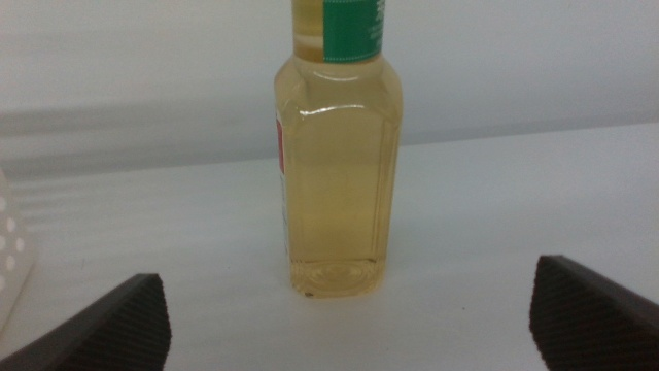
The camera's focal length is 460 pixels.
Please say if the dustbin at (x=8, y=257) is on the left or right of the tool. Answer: left
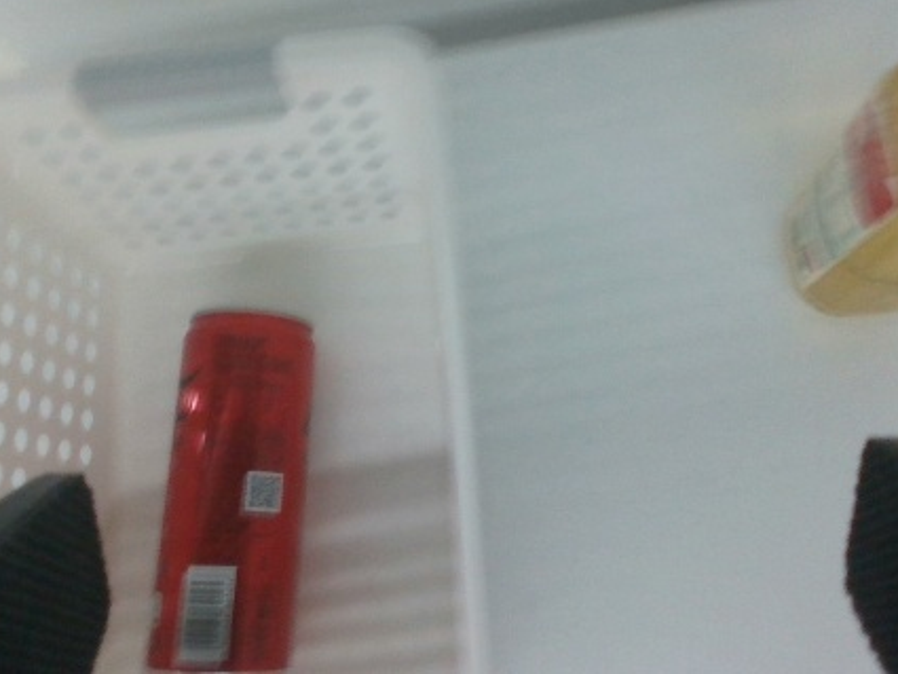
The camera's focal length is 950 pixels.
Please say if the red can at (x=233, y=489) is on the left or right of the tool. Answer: left
